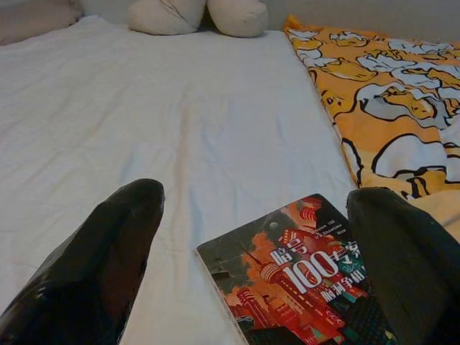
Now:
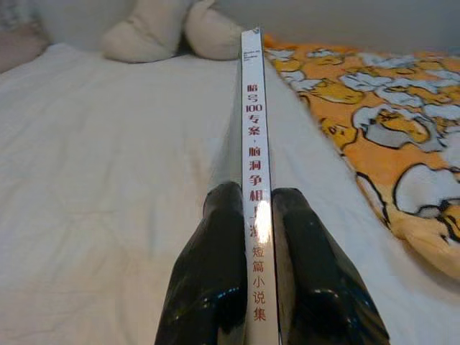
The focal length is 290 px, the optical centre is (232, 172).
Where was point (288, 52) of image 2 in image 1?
[311, 33]
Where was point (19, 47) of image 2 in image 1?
[55, 15]
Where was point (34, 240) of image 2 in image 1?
[22, 162]
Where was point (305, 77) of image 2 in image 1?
[320, 56]
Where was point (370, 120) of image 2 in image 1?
[374, 96]
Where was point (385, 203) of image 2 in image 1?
[362, 166]
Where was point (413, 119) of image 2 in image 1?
[422, 98]
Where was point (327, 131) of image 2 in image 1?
[325, 102]
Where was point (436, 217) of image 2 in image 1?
[407, 179]
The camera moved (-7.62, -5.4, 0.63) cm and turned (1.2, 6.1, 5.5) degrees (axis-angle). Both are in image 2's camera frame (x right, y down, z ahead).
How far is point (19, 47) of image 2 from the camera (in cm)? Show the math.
Match in image 1: (55, 15)
Lens distortion: small
Corrected for the turn = (55, 15) rotated by (-1.2, -6.1, -5.5) degrees = (-4, 31)
Disparity in x = -4 − 19 = -23 px
Pixels from centre = -4 − 232 = -236 px
Depth = (focal length × move right − pixels from centre × move ahead) / disparity = (290 × (-7.62) − (-236) × 0.63) / (-23) = (-2209.8 − (-148.68)) / (-23) = -2061.12 / (-23) = 89.6 cm
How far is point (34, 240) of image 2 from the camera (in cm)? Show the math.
Match in image 1: (22, 162)
Lens distortion: small
Corrected for the turn = (22, 162) rotated by (-1.2, -6.1, -5.5) degrees = (-29, 191)
Disparity in x = -29 − 34 = -63 px
Pixels from centre = -29 − 232 = -261 px
Depth = (focal length × move right − pixels from centre × move ahead) / disparity = (290 × (-7.62) − (-261) × 0.63) / (-63) = (-2209.8 − (-164.43)) / (-63) = -2045.37 / (-63) = 32.5 cm
